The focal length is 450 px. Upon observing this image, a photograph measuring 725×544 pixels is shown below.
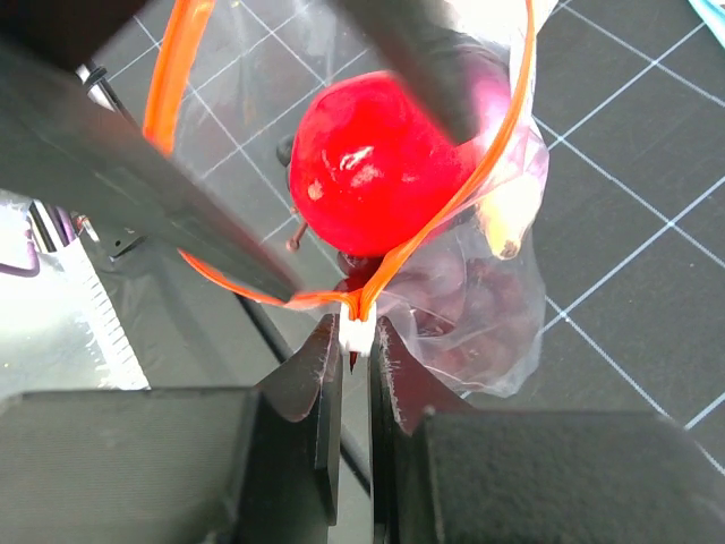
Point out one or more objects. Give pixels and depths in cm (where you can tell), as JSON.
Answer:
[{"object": "clear zip-top bag", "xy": [499, 319]}, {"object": "dark purple grapes", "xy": [453, 290]}, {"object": "red apple", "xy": [374, 163], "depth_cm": 15.7}]

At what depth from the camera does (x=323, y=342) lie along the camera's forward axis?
4.38 inches

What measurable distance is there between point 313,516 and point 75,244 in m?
0.47

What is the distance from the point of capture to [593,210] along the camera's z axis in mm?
348

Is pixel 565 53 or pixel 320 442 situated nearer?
pixel 320 442

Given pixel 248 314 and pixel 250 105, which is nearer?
pixel 248 314

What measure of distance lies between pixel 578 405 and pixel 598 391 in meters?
0.02

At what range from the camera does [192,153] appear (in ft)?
1.49

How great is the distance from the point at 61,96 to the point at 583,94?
1.351 ft

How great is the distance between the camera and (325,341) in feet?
0.37

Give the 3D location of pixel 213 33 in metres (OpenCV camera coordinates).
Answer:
(-0.174, -0.275, 0.507)

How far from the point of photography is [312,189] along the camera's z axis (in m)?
0.17

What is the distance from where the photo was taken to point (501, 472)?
0.102ft

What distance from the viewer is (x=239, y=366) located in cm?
36.6

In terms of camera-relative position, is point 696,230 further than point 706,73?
No

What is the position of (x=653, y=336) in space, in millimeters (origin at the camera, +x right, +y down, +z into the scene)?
(204, 45, 310)

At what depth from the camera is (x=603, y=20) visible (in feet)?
1.32

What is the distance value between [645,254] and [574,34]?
0.22 m
